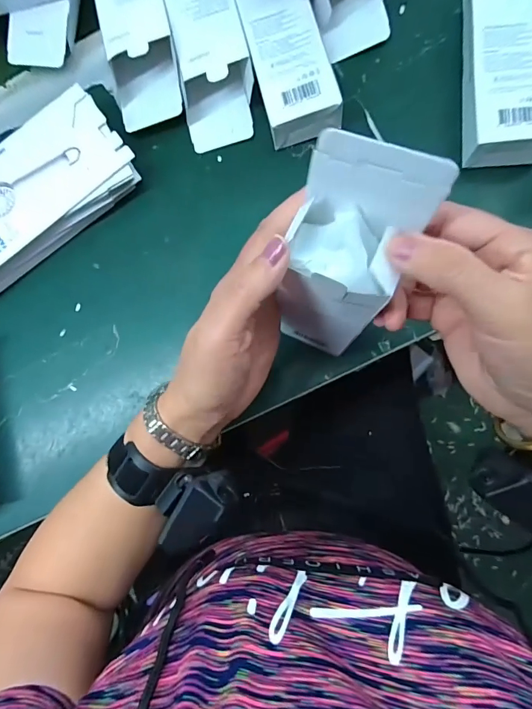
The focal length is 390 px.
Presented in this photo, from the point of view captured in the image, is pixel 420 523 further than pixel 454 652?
Yes

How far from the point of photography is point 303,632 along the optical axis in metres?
0.206

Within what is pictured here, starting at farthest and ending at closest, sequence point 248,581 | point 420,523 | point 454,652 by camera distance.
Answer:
point 420,523 > point 248,581 > point 454,652

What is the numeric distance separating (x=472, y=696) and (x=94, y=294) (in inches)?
15.72

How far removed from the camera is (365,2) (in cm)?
38.5

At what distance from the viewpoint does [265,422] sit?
20.87 inches

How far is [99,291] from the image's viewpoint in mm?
390

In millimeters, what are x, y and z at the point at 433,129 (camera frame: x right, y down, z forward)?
(155, -212, 387)

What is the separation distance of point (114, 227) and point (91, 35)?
22.3 centimetres

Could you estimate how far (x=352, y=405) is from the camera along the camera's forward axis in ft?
1.700

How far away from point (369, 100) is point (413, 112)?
0.043 metres

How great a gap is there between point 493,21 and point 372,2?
11.1 cm

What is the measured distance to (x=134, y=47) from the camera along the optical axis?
1.171ft

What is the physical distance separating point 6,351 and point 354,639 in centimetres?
39.3

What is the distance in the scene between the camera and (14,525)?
0.369 meters

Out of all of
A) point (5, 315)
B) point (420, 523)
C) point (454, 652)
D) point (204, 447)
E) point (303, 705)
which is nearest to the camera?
point (303, 705)

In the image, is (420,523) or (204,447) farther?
(420,523)

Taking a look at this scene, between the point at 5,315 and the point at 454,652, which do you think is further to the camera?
the point at 5,315

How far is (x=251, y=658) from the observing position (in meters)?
0.188

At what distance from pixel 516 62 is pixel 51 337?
1.588ft

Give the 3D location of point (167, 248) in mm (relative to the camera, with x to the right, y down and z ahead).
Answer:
(-101, -107, 392)

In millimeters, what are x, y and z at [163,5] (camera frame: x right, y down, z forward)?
(-98, -330, 368)

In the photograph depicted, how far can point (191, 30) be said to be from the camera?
364 mm
